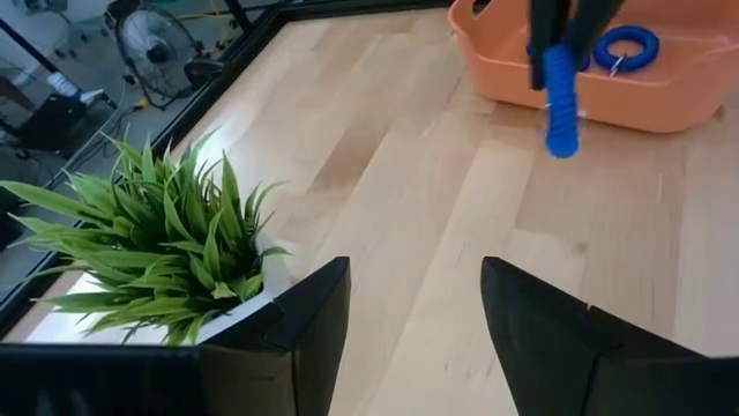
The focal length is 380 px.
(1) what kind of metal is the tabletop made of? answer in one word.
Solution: wood
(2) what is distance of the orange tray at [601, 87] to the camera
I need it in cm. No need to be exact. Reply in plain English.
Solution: The range from the camera to the orange tray at [601, 87] is 26 cm.
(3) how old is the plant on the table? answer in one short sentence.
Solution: i can't tell how old it is from the photo.
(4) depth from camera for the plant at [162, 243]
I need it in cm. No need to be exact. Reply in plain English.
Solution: The estimated depth of the plant at [162, 243] from the camera is 19 cm.
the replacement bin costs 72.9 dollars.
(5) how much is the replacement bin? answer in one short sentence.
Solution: it costs 72.9 dollars.
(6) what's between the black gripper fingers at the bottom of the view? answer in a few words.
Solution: nothing, they're open and empty
